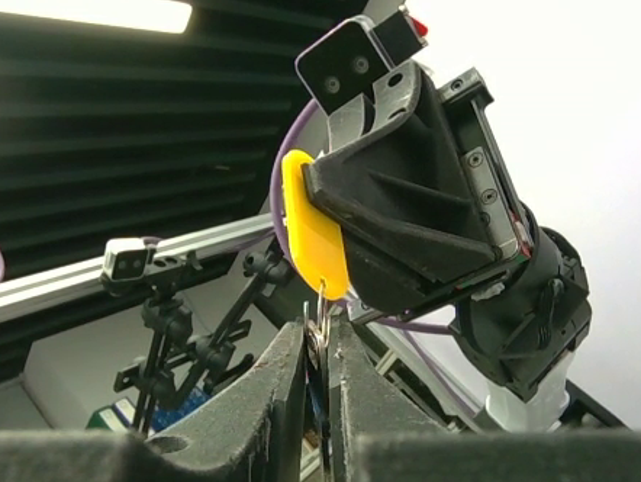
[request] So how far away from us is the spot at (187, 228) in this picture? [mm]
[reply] about 3253 mm
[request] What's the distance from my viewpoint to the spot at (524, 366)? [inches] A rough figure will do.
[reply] about 13 in
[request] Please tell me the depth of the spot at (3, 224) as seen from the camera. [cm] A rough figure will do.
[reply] about 239 cm
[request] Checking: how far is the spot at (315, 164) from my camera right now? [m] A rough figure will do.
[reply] about 0.16 m
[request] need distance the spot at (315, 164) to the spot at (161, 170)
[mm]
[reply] about 2730 mm
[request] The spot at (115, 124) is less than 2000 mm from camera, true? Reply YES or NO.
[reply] NO
